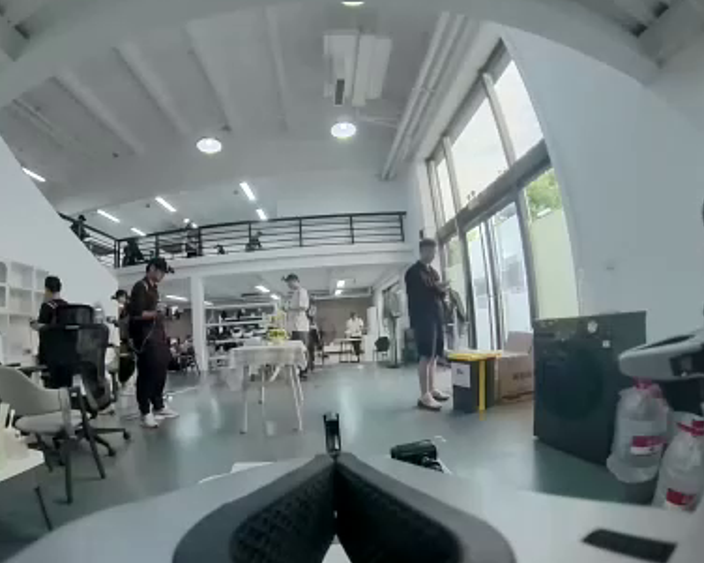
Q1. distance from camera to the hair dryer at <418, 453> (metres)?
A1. That's 0.61 m.

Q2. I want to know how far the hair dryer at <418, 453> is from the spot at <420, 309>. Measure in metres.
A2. Around 2.21 m, point to point.

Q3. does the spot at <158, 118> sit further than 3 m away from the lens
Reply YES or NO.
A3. YES

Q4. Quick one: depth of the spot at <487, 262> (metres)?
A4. Looks like 3.98 m.

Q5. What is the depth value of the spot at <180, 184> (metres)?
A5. The depth is 6.05 m.

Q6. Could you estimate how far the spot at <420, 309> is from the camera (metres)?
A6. It's roughly 2.75 m from the lens.

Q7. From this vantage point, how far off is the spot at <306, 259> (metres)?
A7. Looks like 6.24 m.

